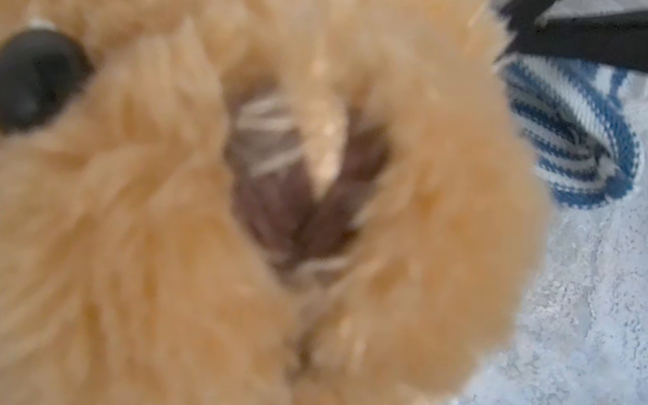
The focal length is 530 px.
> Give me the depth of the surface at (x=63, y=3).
0.065 metres
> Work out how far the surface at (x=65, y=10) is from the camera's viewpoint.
0.064 metres
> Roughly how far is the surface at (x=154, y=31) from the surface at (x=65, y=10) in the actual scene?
0.013 metres
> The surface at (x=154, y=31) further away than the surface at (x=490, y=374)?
no
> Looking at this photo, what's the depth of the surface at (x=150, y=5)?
0.064 metres
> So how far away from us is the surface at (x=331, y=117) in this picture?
0.062 metres
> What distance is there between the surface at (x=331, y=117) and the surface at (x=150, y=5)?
0.026 metres
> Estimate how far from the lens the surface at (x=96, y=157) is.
0.054 metres
